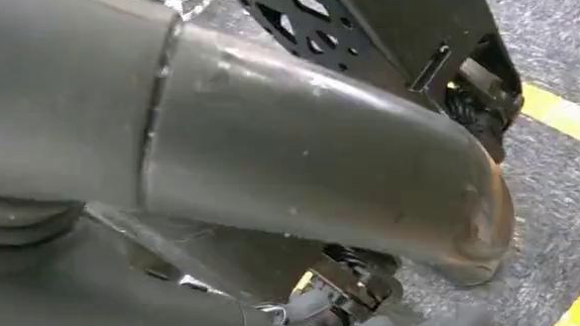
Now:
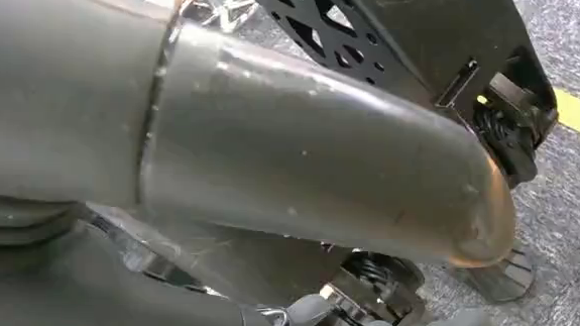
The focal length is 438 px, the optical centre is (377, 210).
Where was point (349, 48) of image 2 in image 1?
[321, 34]
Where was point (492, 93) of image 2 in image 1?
[463, 77]
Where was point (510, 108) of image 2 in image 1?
[480, 92]
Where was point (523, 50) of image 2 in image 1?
[491, 37]
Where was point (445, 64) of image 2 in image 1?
[417, 49]
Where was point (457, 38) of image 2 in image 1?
[429, 24]
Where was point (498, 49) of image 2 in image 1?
[469, 35]
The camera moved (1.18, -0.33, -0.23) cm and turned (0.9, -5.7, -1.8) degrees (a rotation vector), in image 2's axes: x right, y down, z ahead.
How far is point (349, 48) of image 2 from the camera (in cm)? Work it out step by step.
Same point in image 1: (321, 34)
Lens distortion: small
Corrected for the turn = (321, 34) rotated by (-0.9, 5.7, 1.8) degrees = (370, 42)
Shift in x = 370 − 349 = 21 px
Pixels from centre = 370 − 377 = -7 px
Depth = (focal length × move right − pixels from centre × move ahead) / shift = (438 × 1.18 − (-7) × (-0.23)) / 21 = (516.84 − 1.61) / 21 = 515.23 / 21 = 24.5 cm
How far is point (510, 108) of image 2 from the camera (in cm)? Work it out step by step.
Same point in image 1: (480, 92)
Lens distortion: small
Corrected for the turn = (480, 92) rotated by (-0.9, 5.7, 1.8) degrees = (530, 100)
Shift in x = 530 − 510 = 20 px
Pixels from centre = 530 − 377 = 153 px
Depth = (focal length × move right − pixels from centre × move ahead) / shift = (438 × 1.18 − 153 × (-0.23)) / 20 = (516.84 − (-35.19)) / 20 = 552.03 / 20 = 27.6 cm
